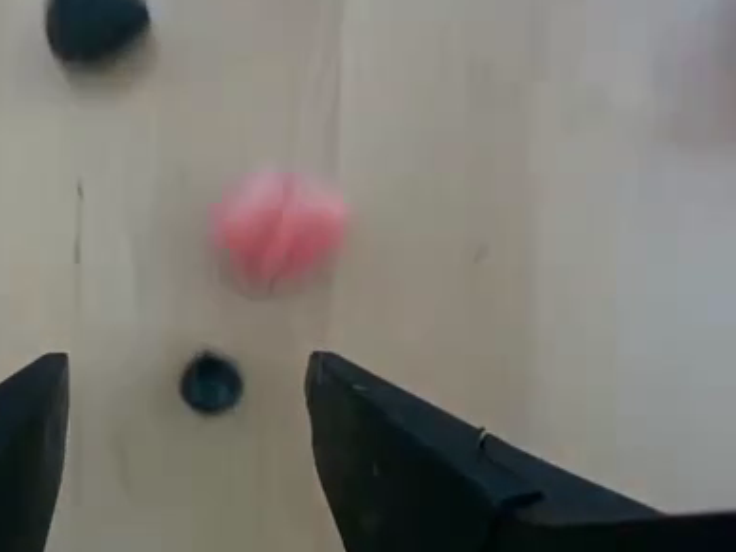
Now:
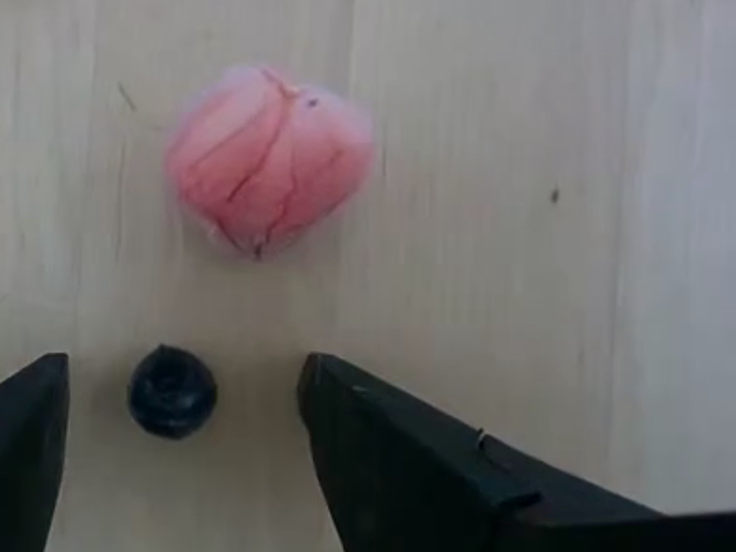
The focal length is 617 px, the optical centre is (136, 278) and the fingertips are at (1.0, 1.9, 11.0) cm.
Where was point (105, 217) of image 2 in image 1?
[164, 261]
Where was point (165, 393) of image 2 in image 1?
[206, 382]
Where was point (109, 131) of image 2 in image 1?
[167, 203]
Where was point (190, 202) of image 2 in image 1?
[227, 252]
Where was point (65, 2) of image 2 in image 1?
[136, 114]
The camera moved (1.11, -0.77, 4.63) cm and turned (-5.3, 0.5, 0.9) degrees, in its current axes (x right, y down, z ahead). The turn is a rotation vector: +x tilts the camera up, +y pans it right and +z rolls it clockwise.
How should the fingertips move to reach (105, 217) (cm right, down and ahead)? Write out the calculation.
Match in image 1: (164, 261)
Lens distortion: small
Corrected for the turn = (164, 261) rotated by (5.3, -0.5, -0.9) degrees = (158, 203)
Parallax in x = 158 - 105 = 53 px
Pixels from centre = 158 - 136 = 22 px
Depth = (focal length * move right - pixels from centre * move ahead) / parallax = (617 * 1.11 - 22 * 4.63) / 53 = (684.87 - 101.86) / 53 = 583.01 / 53 = 11.0 cm
Right of the camera = (x - centre x) * depth / focal length = (105 - 136) * 11.0 / 617 = -0.6 cm
Down from the camera = (y - centre y) * depth / focal length = (217 - 278) * 11.0 / 617 = -1.1 cm
Offset = (right, down, depth) - fingertips = (-0.6, -1.1, 11.0) - (1.0, 1.9, 11.0) = (-1.6, -3.0, 0.0) cm
Would the fingertips close on that exact spot? no
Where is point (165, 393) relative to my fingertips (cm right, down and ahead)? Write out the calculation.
Match in image 1: (206, 382)
Lens distortion: small
Corrected for the turn = (206, 382) rotated by (5.3, -0.5, -0.9) degrees = (201, 323)
Parallax in y = 323 - 393 = -70 px
Pixels from centre = 323 - 278 = 45 px
Depth = (focal length * move down - pixels from centre * move ahead) / parallax = (617 * (-0.77) - 45 * 4.63) / (-70) = (-475.09 - 208.35) / (-70) = -683.44 / (-70) = 9.8 cm
Right of the camera = (x - centre x) * depth / focal length = (165 - 136) * 9.8 / 617 = 0.5 cm
Down from the camera = (y - centre y) * depth / focal length = (393 - 278) * 9.8 / 617 = 1.8 cm
Offset = (right, down, depth) - fingertips = (0.5, 1.8, 9.8) - (1.0, 1.9, 11.0) = (-0.5, -0.1, -1.2) cm
Would the fingertips close on that exact spot? yes
